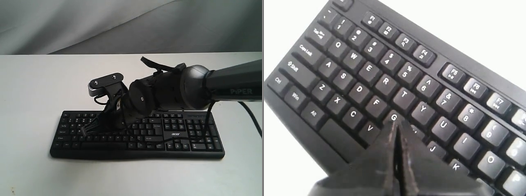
Operator: sideways move needed to align with the keyboard at (x=367, y=69)?
Options: right by 2.4 centimeters | left by 2.4 centimeters
Robot: left by 2.4 centimeters
Operator: Should the gripper go up or down in the onboard camera view so it's aimed squarely at the keyboard at (x=367, y=69)?
Options: up | down
Robot: up
Operator: What depth would a depth sensor at the camera report for the keyboard at (x=367, y=69)?
Options: 17.2 centimeters | 10.8 centimeters
Robot: 17.2 centimeters
